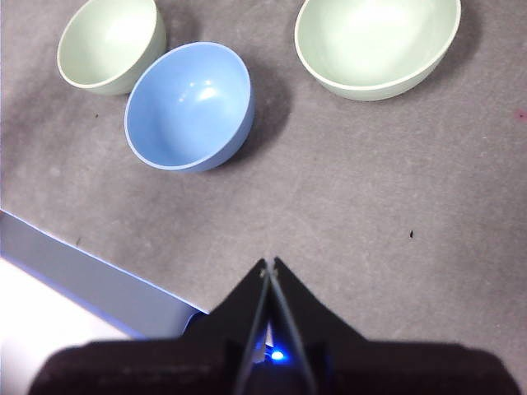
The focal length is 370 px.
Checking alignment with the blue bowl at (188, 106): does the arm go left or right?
Left, that's it.
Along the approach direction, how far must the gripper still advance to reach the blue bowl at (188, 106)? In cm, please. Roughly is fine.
31 cm more.
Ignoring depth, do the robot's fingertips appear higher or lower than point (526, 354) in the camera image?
The robot's fingertips are higher in the camera image.
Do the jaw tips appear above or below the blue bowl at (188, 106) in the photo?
The jaw tips appear below the blue bowl at (188, 106) in the photo.
